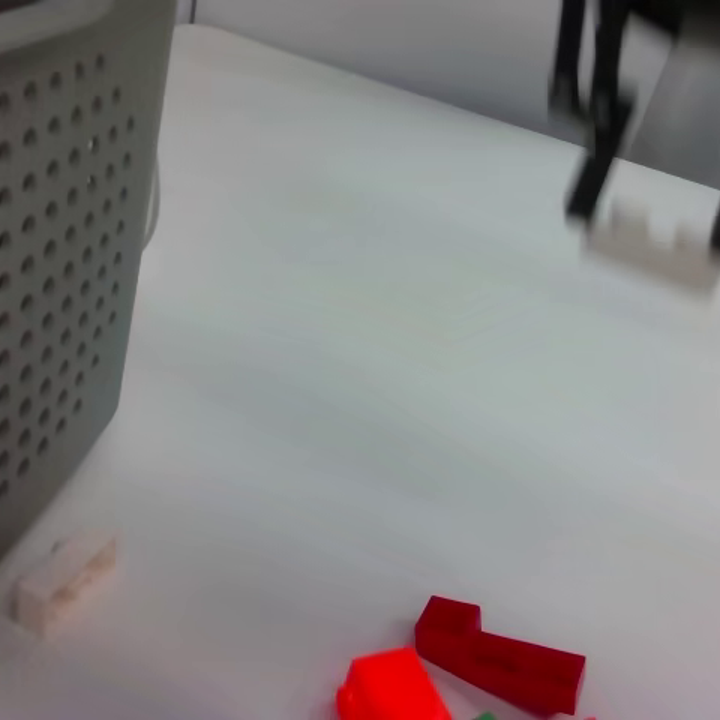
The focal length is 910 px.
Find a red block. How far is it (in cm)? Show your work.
Position in the image: (537, 678)
Edges: (420, 620), (578, 695)
Size in the image = √((578 − 420)² + (695 − 620)²) = 175 px
True size ≈ 4.9 cm
Depth = focal length × true size / size in the image = 910 × 4.9 / 175 = 25.5 cm
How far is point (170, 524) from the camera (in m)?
0.297
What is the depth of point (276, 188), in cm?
54.4
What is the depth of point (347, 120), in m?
0.677
